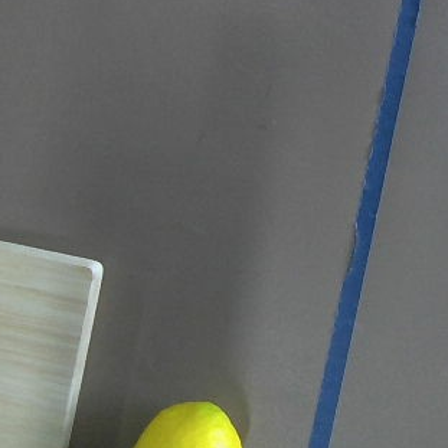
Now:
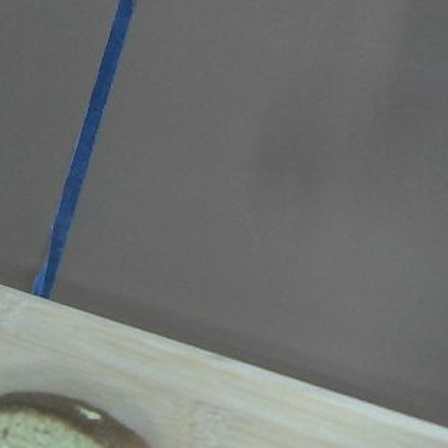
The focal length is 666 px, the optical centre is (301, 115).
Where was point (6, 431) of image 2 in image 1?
out of view
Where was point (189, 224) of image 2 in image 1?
out of view
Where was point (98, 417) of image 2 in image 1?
out of view
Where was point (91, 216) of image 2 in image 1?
out of view
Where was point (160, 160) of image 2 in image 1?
out of view
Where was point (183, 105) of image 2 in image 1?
out of view
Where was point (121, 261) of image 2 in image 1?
out of view
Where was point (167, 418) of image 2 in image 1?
out of view
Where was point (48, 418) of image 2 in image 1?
out of view
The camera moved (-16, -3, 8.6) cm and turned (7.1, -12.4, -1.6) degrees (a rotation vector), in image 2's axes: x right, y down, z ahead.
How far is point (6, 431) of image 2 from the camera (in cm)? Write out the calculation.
In image 1: out of view, so can't triangulate
Estimated depth ≈ 29.4 cm
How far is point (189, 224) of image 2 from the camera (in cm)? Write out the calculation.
In image 1: out of view, so can't triangulate
Estimated depth ≈ 32.8 cm
